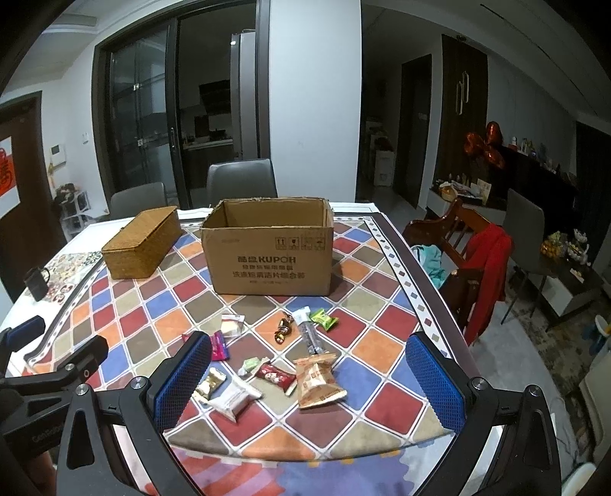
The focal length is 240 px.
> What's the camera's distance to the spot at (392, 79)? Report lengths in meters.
2.701 meters
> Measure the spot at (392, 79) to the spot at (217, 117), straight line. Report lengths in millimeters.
2871 millimeters
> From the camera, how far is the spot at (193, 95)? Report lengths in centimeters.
268.7 centimeters
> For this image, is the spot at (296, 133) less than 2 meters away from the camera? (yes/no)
yes
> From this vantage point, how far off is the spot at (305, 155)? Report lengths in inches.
57.8 inches
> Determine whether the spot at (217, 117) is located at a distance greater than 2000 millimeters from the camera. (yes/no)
yes
